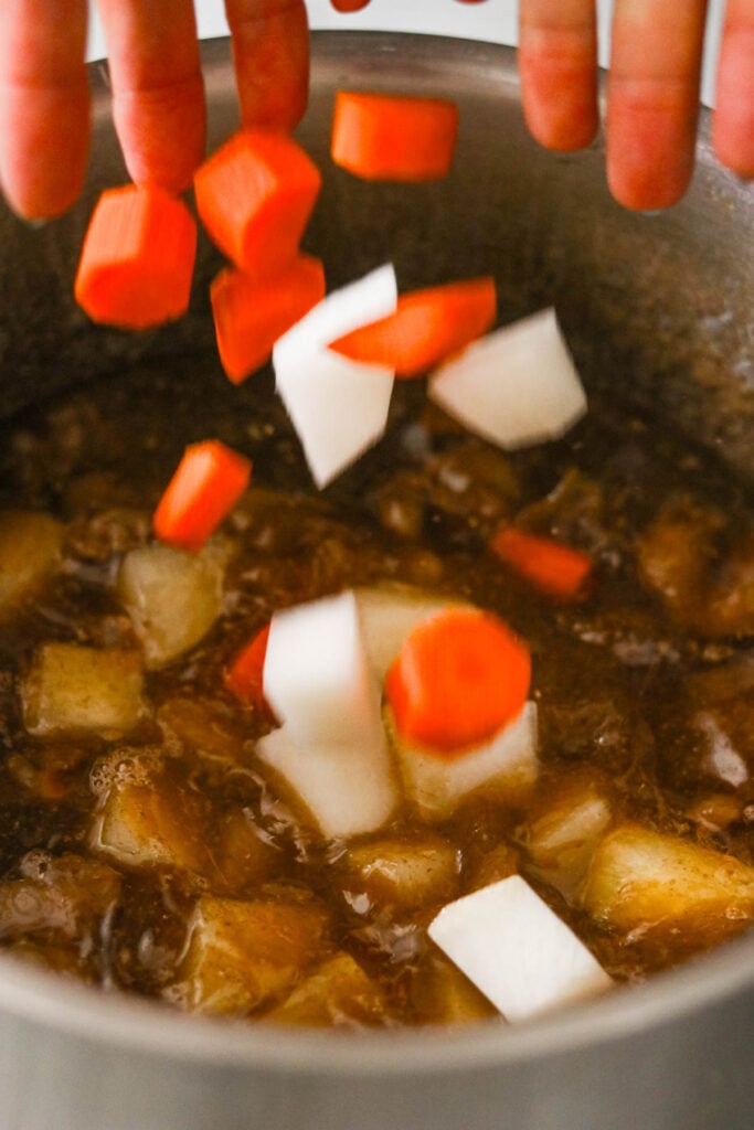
Q: So how far away from us is the spot at (521, 571) in this picture? No need to be exact. Answer in a sentence.
A: It's roughly 39 centimetres from the lens.
Q: Tell me how far into the scene the spot at (64, 813) sits, measured from the camera. No need to be exact. Tell me briefly.
A: Looks like 35 centimetres.
Q: Tell me the distance from the viewpoint to the white daikon cube at (333, 379). No need to be exact. Tell me briefly.
A: Looks like 35 centimetres.
Q: If you measured straight from the potato chunk at (246, 952) to the spot at (43, 502) with a ruler, what would you get? No need to be exact. Tell me briefly.
A: 12 centimetres or so.
Q: The stewed potato piece at (83, 690) is how far from the white daikon cube at (333, 379)? No need to be exact. Tell me briefly.
A: Looks like 8 centimetres.
Q: Judging from the image, how far is the spot at (101, 412) from the carrot slice at (424, 327)? No need to be exact. Answer in a sentence.
A: It comes to 8 centimetres.
